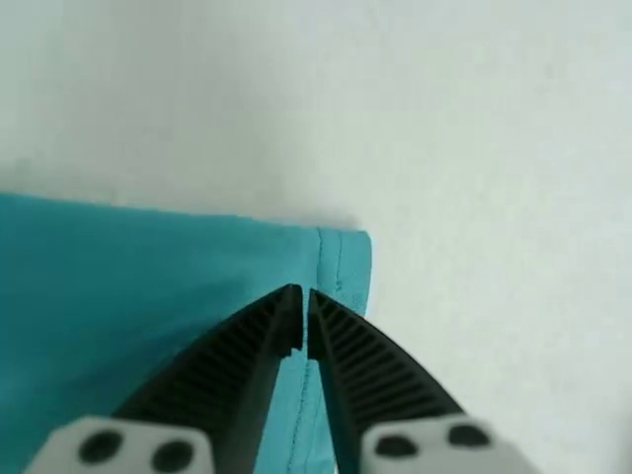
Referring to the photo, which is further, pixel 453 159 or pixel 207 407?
pixel 453 159

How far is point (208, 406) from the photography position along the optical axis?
3.41 inches

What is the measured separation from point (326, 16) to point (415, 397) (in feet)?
0.445

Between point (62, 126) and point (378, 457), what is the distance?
164 mm

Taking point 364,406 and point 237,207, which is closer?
point 364,406

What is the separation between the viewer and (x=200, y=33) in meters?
0.164

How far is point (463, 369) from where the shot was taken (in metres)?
0.177

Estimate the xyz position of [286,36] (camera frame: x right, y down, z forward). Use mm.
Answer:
(-14, -74, 164)

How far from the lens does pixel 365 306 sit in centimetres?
17.3

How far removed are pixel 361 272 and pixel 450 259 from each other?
3.5 centimetres

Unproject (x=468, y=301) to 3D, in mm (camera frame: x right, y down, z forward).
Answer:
(56, 25, 175)

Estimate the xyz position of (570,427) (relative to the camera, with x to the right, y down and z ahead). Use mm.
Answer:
(98, 76, 179)

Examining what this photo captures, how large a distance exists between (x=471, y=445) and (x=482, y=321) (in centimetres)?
10.7

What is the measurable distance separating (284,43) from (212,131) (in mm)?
42

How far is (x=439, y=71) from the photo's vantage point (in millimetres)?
165

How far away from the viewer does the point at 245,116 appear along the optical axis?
0.168m

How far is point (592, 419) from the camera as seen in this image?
17.9 centimetres

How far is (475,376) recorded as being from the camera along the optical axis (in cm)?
17.8

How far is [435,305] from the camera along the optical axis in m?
0.175

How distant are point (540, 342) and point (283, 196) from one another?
11.6 centimetres

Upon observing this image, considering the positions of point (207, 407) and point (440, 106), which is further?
point (440, 106)
